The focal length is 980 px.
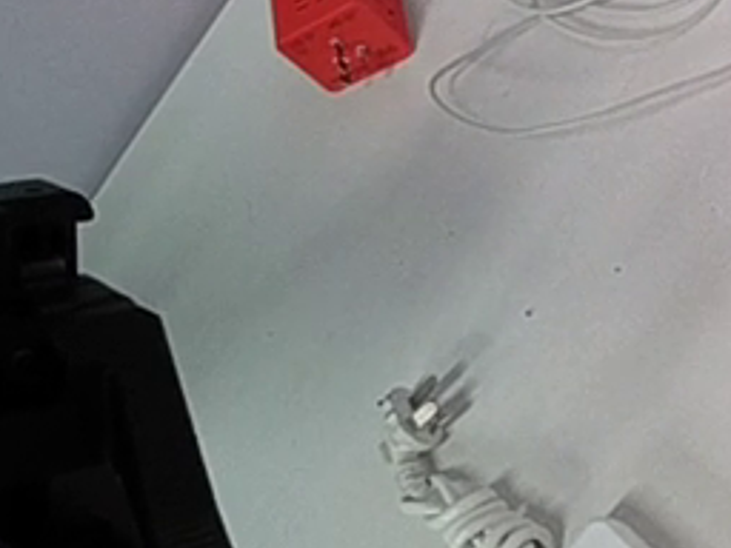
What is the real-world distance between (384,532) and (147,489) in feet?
1.202

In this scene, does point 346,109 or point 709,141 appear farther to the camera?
point 346,109

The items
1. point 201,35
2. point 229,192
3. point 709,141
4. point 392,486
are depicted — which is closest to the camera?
point 709,141

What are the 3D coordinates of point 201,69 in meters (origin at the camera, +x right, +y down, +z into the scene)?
(-0.112, -0.143, 0.672)

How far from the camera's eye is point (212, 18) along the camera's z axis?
69.4 cm

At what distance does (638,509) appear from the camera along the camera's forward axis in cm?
40.7

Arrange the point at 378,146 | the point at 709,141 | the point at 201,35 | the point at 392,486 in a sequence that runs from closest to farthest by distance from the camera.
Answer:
the point at 709,141
the point at 392,486
the point at 378,146
the point at 201,35

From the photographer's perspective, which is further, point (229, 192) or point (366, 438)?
point (229, 192)

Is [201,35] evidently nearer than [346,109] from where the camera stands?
No

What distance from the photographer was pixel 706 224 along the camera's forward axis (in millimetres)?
436

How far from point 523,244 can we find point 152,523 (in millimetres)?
388

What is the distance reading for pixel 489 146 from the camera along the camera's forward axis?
0.517 metres

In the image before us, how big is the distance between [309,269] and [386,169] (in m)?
0.071

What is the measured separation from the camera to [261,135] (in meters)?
0.616

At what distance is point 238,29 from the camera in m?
0.666

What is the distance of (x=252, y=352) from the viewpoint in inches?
21.88

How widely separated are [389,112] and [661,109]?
16.3 centimetres

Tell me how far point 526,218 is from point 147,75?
323mm

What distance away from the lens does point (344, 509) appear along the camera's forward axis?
0.486 meters

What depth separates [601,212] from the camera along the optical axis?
18.40 inches

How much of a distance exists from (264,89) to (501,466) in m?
0.303

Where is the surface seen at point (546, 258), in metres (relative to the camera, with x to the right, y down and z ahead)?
(0.088, -0.008, 0.475)

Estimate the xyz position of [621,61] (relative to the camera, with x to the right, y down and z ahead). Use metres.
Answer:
(0.134, -0.108, 0.489)
